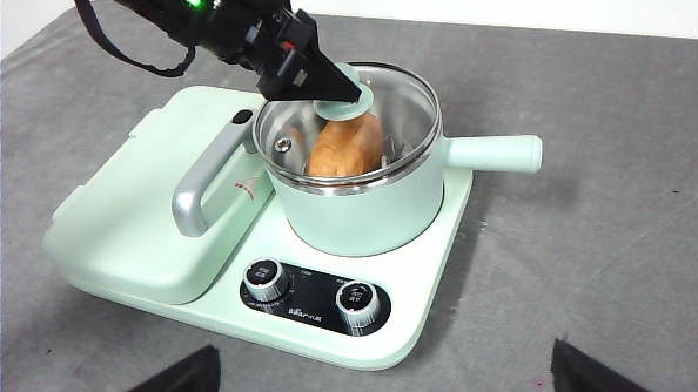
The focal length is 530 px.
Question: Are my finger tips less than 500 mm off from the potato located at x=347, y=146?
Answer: Yes.

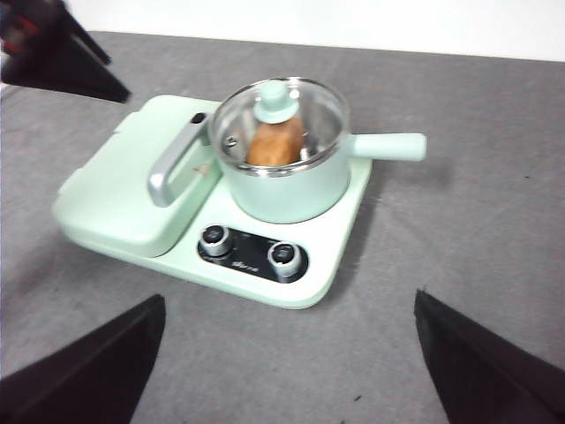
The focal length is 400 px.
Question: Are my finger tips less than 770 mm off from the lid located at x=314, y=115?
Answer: Yes.

